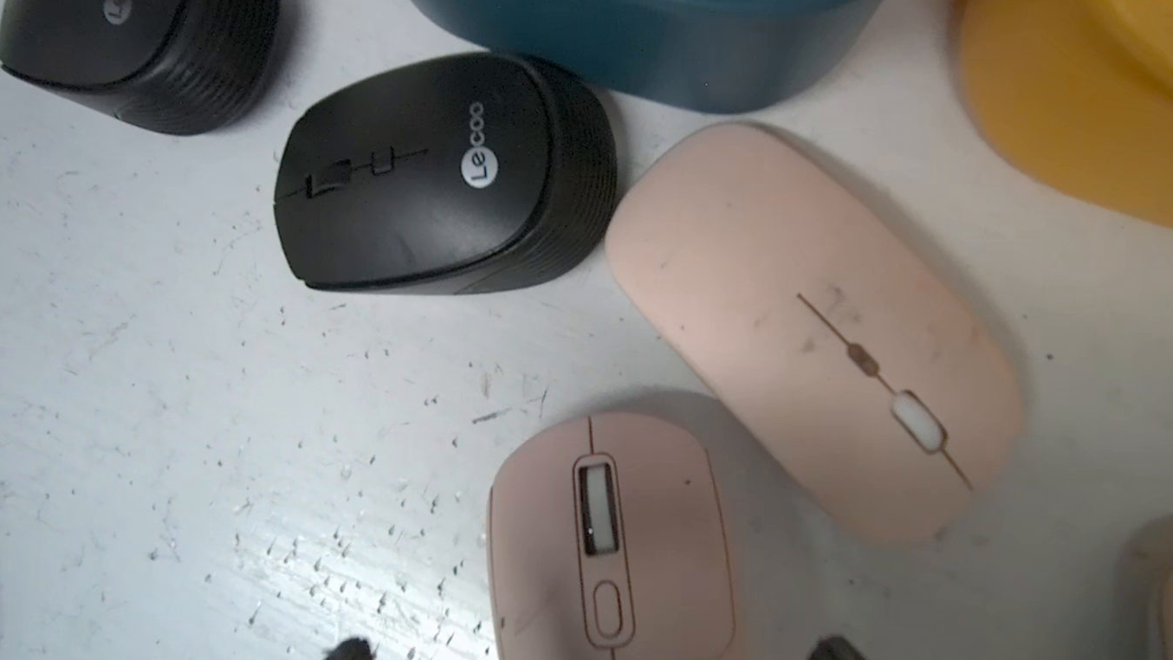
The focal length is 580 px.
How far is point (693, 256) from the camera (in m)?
0.145
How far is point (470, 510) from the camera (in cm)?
16.4
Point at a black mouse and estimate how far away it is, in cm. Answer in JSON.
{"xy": [444, 185], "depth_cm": 14.6}
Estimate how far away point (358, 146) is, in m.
0.154
